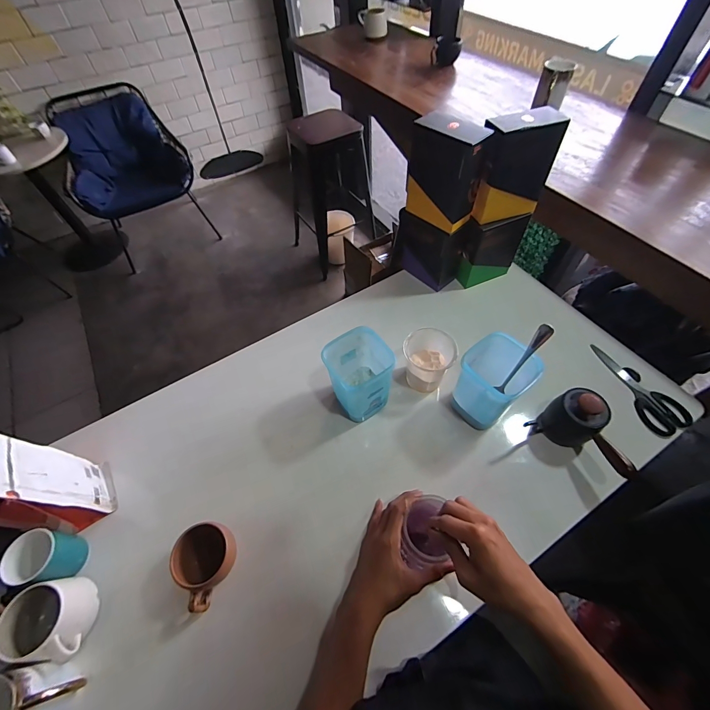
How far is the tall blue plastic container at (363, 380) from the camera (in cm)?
58.2
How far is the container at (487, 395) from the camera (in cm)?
56.7
